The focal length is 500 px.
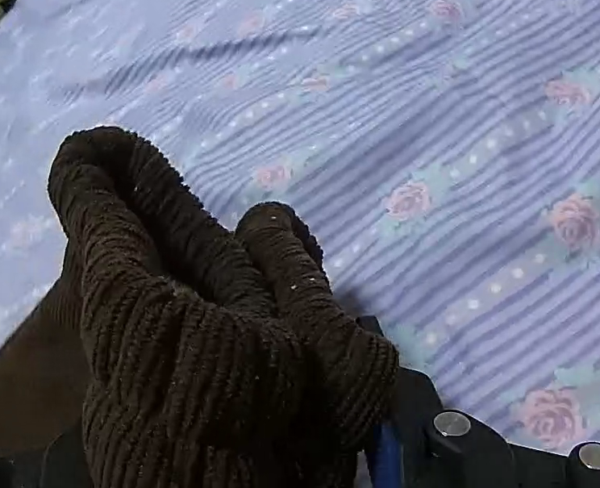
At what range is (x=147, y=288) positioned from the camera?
7.4cm

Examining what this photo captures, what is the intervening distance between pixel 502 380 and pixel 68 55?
1.566ft

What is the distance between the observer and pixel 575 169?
16.6 centimetres

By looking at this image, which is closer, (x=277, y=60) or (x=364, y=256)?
(x=364, y=256)

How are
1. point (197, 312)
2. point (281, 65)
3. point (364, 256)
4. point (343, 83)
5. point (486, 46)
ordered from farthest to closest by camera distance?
point (281, 65) → point (343, 83) → point (486, 46) → point (364, 256) → point (197, 312)

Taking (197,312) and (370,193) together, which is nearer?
(197,312)

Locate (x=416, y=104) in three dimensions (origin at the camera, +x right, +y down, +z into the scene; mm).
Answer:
(53, -62, 214)

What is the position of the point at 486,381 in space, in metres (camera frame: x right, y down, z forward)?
(0.060, 0.045, 0.148)

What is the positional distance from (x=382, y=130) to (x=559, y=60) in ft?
0.292

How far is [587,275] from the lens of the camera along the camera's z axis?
14.7 cm

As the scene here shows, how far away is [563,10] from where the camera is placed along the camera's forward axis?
0.203 meters

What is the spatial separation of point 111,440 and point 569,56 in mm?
223

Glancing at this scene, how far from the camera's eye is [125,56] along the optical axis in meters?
0.358

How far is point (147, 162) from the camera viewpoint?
11.2cm

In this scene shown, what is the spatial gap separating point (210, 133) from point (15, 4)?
831 mm

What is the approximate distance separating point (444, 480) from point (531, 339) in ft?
0.301

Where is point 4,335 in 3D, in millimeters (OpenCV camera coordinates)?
(-177, 60, 261)

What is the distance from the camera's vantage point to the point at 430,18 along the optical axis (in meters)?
0.241

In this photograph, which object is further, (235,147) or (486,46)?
(235,147)

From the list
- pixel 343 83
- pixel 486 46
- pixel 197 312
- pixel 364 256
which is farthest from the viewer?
pixel 343 83

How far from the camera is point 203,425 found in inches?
2.75

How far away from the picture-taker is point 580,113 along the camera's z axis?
0.175 m

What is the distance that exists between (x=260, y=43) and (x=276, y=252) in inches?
8.69
